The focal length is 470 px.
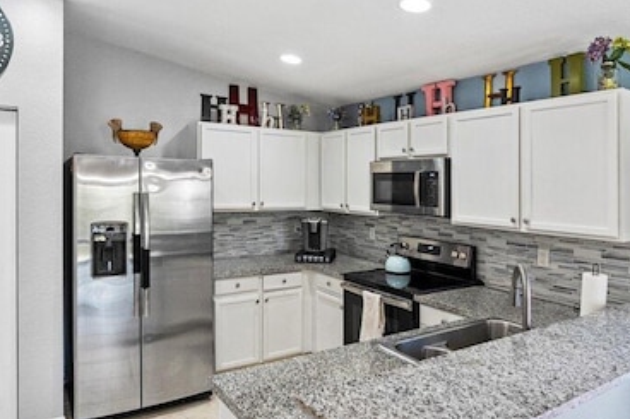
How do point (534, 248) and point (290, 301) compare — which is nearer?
point (534, 248)

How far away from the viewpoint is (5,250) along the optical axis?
2.93 m

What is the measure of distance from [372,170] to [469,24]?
1523 millimetres

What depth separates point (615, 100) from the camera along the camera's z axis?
2.27 m

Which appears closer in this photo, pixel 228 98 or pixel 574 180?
pixel 574 180

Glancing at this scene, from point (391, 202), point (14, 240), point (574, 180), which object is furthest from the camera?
point (391, 202)

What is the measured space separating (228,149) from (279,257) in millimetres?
1210

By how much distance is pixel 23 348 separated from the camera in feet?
9.86

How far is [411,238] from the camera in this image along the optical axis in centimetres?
381

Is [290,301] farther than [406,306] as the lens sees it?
Yes

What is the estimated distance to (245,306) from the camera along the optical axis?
3.90 metres

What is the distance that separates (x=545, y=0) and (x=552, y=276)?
1616 mm

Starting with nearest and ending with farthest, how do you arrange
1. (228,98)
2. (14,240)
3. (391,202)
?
1. (14,240)
2. (391,202)
3. (228,98)

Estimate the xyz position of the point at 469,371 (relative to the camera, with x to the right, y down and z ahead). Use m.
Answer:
(0.42, 0.44, 1.31)

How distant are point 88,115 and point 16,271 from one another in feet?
4.49

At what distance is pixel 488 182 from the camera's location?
9.57 feet

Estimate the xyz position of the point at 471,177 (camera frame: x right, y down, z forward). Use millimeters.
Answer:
(1011, -216, 3031)

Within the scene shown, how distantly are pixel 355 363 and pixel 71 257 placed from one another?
228 centimetres

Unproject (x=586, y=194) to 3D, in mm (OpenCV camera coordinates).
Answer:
(1403, -85, 2425)

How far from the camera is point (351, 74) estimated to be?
3.62 m

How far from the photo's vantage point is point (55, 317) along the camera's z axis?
3078 mm

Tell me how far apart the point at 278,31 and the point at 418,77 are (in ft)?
3.76

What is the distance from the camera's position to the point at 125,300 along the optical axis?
3.20 meters
